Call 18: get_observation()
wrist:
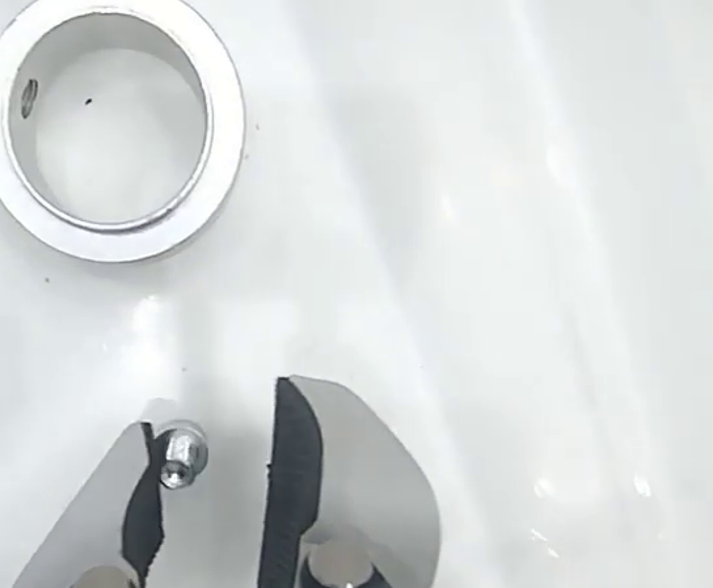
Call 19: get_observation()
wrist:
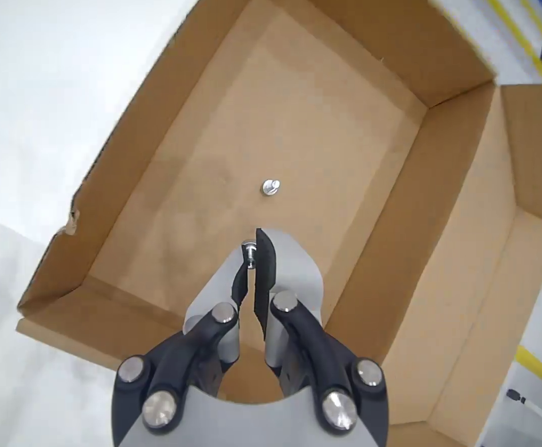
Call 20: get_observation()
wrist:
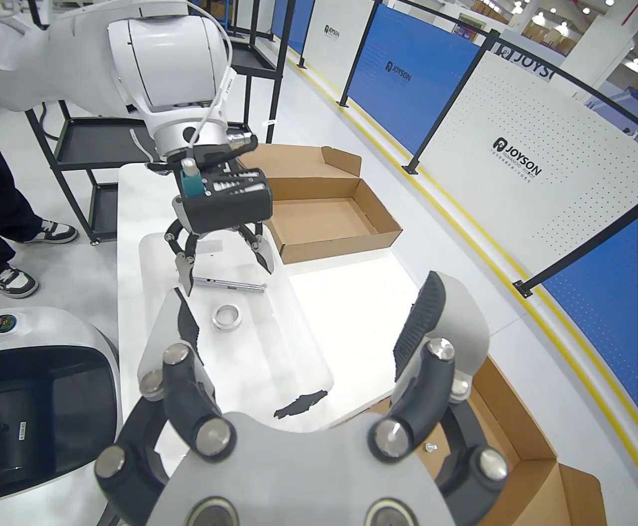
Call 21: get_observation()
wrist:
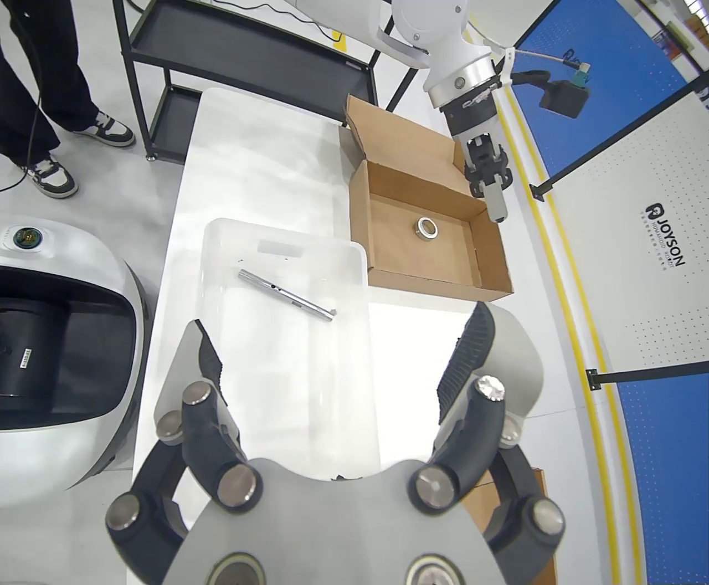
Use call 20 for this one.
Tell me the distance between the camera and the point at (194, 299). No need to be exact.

The depth of the point at (194, 299) is 410 millimetres.

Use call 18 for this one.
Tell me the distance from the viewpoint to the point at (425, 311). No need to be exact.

The estimated depth of the point at (425, 311) from the camera is 149 millimetres.

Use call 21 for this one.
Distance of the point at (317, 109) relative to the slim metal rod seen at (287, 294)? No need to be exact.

The segment joining the slim metal rod seen at (287, 294) and the point at (317, 109) has a length of 790 millimetres.

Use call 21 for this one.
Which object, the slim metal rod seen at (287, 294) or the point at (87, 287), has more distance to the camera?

Of the slim metal rod seen at (287, 294) and the point at (87, 287), the more distant from the viewpoint is the point at (87, 287).

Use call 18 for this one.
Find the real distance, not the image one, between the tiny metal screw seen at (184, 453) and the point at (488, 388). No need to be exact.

The distance of the tiny metal screw seen at (184, 453) from the point at (488, 388) is about 72 millimetres.

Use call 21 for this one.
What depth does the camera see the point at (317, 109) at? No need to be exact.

In camera coordinates, the point at (317, 109) has a depth of 876 millimetres.

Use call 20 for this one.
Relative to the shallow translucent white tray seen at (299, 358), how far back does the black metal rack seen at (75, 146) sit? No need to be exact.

The front-to-back separation from the shallow translucent white tray seen at (299, 358) back to the black metal rack seen at (75, 146) is 424 millimetres.

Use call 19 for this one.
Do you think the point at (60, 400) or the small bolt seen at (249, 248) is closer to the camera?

Out of the point at (60, 400) and the small bolt seen at (249, 248), closest to the camera is the small bolt seen at (249, 248).

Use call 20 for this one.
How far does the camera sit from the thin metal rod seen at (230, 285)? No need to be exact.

From where the picture was taken, the thin metal rod seen at (230, 285) is about 437 millimetres away.

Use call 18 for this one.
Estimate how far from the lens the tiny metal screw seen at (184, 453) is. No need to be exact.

The camera depth at the tiny metal screw seen at (184, 453) is 134 millimetres.

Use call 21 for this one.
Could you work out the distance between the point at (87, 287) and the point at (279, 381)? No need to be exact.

The Euclidean distance from the point at (87, 287) to the point at (279, 381) measures 475 millimetres.

